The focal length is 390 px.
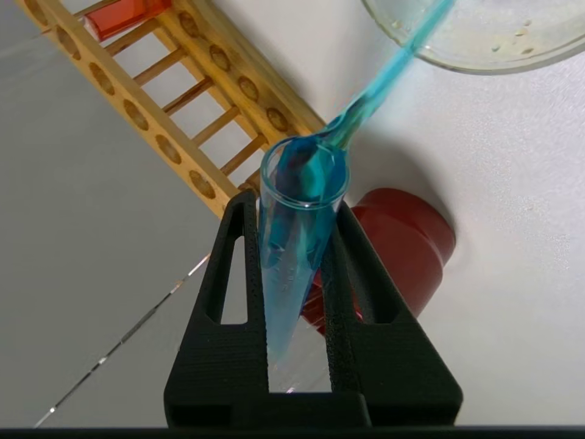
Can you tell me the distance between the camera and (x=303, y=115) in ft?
0.870

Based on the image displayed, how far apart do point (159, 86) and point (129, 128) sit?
0.073 metres

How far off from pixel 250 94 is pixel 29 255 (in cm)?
27.8

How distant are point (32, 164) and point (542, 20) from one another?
0.430 meters

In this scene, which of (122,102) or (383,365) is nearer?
(383,365)

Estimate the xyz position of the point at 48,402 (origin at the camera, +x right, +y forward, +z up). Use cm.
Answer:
(-23.1, 35.0, -17.4)

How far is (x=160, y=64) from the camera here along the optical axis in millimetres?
278

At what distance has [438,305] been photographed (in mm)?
345

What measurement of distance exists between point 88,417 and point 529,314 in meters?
0.386

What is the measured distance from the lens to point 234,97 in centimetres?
29.1

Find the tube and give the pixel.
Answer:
(294, 243)

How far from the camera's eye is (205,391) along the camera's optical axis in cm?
6.7

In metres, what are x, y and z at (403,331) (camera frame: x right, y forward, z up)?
(0.022, 0.081, -0.022)

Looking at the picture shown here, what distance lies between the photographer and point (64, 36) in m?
0.222

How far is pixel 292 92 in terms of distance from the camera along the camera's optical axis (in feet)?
0.871

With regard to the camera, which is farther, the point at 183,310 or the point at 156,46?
the point at 183,310

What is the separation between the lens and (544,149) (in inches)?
7.29

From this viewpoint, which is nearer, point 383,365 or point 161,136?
point 383,365
